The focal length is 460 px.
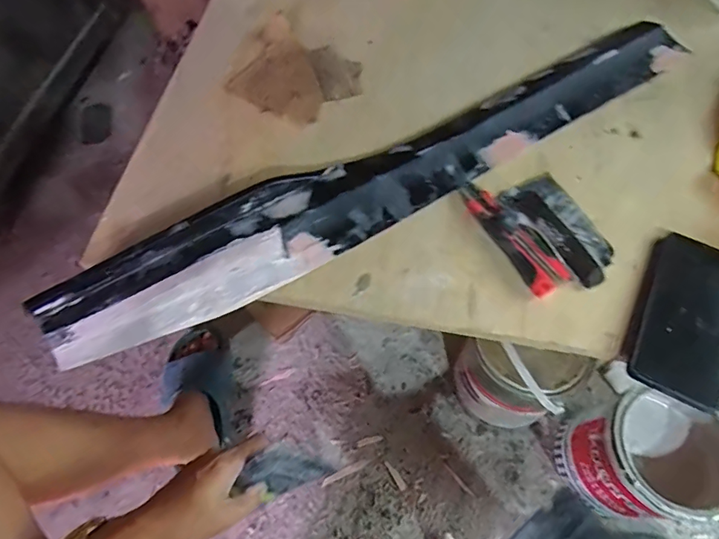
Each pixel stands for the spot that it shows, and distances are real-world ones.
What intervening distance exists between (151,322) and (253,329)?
1.475ft

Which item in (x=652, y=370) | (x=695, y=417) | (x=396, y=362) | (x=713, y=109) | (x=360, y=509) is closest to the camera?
(x=652, y=370)

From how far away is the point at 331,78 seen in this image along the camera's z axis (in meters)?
0.563

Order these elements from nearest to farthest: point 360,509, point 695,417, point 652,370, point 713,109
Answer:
point 652,370, point 713,109, point 695,417, point 360,509

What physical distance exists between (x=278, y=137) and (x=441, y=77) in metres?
0.225

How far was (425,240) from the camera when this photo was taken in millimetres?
470

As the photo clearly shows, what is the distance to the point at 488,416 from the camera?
2.297ft

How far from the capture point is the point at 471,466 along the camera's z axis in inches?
29.61

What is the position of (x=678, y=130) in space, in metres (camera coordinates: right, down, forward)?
(0.371, -0.161, 0.537)

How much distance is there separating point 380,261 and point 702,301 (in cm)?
30.5

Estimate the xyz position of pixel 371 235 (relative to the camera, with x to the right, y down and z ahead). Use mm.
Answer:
(13, -35, 473)

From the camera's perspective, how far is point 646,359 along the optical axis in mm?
413

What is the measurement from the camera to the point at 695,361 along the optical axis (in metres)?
0.409

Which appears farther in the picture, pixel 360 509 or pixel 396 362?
pixel 396 362

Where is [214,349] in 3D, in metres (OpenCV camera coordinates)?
(-0.256, 0.141, 0.814)

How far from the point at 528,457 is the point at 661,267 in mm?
432

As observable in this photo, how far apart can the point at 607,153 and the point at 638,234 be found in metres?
0.106

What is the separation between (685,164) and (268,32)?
527mm

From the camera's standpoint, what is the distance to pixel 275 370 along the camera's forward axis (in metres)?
0.844

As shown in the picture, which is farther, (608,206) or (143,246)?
(608,206)

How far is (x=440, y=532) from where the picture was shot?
2.324 ft

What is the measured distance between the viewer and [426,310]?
0.448 metres

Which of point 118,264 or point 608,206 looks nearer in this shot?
point 118,264
